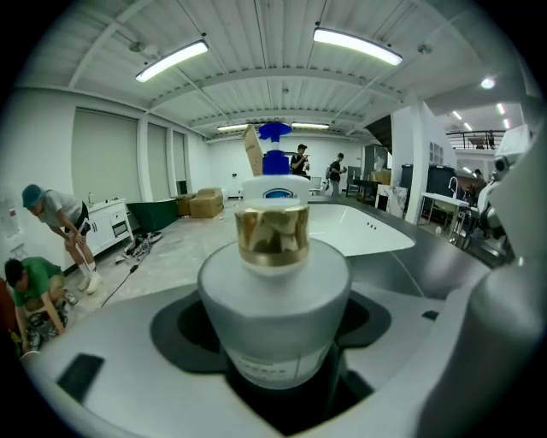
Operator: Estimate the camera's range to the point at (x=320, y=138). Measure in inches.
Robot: 165.1 in
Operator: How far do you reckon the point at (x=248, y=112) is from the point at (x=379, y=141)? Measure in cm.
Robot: 420.8 cm
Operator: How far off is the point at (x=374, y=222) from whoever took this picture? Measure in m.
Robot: 0.372 m
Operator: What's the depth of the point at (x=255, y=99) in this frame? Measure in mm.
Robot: 2413 mm
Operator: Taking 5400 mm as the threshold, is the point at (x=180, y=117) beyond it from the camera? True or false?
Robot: false
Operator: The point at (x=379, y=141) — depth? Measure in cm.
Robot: 314.2 cm
